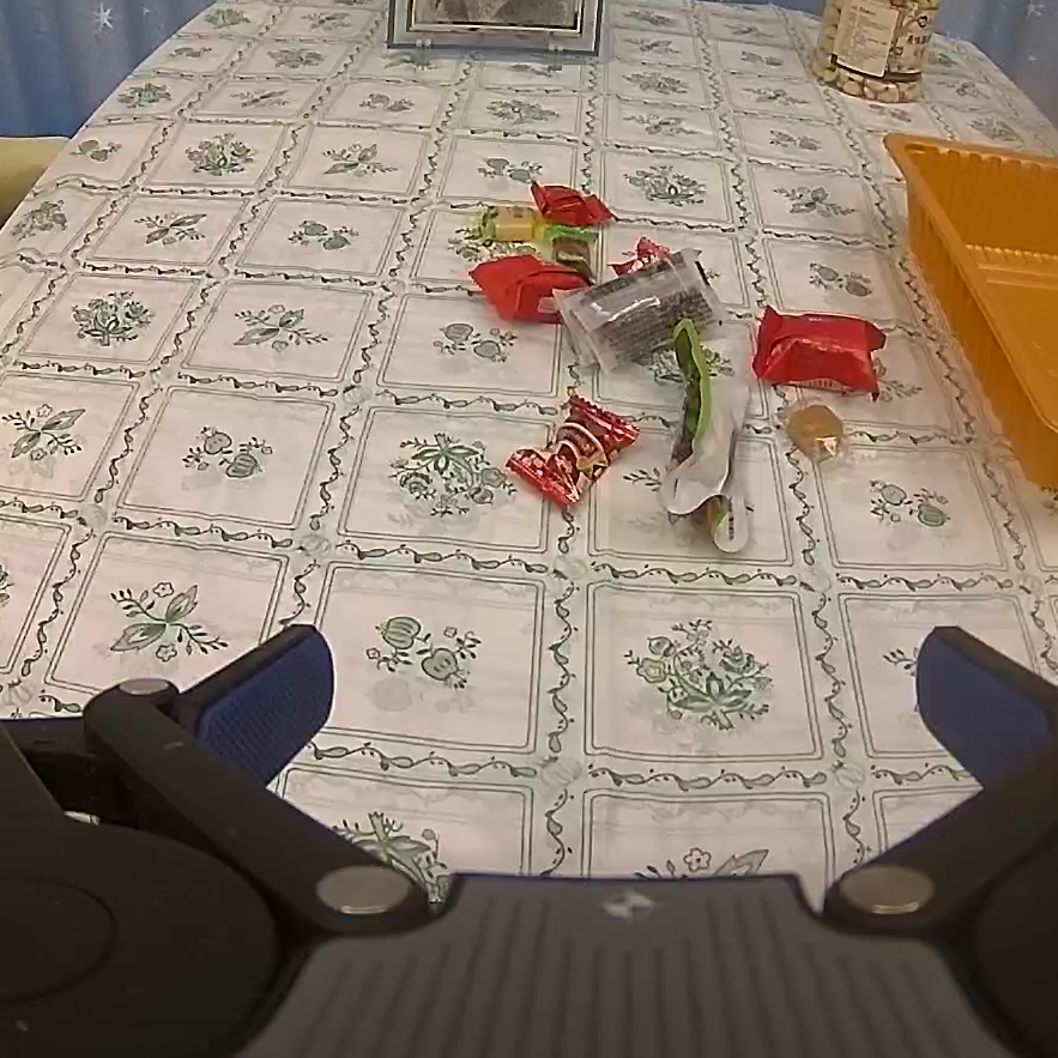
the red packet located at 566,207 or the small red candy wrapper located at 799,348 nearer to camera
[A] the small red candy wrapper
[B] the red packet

[A] the small red candy wrapper

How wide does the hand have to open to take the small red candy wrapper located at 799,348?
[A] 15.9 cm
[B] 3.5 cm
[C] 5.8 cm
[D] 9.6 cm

[B] 3.5 cm

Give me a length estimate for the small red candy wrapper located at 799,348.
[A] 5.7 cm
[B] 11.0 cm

[A] 5.7 cm

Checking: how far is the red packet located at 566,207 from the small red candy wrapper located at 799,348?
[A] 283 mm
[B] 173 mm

[B] 173 mm

